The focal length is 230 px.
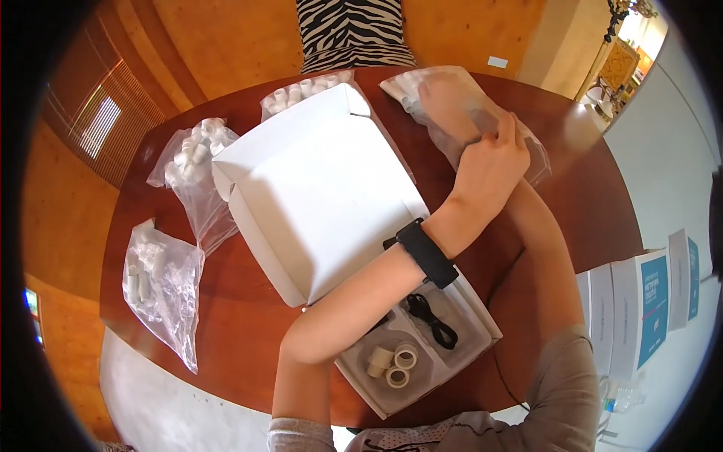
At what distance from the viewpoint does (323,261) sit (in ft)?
0.86

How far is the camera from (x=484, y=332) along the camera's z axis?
0.24 meters

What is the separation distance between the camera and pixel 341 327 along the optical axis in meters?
0.19

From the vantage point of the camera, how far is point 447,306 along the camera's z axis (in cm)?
29.5

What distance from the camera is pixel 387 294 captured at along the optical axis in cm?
19.6

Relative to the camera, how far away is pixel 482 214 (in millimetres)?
192

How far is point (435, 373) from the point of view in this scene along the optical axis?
228mm

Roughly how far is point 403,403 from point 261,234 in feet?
0.85

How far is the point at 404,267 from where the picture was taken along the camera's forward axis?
0.19m

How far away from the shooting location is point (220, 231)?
1.134 ft

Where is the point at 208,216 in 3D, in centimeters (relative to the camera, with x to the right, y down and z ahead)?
(-26.9, -1.4, 30.2)

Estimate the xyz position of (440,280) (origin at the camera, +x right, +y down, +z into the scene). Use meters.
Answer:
(0.055, 0.047, 0.187)

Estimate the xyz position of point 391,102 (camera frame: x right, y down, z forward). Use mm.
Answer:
(34, -260, 442)
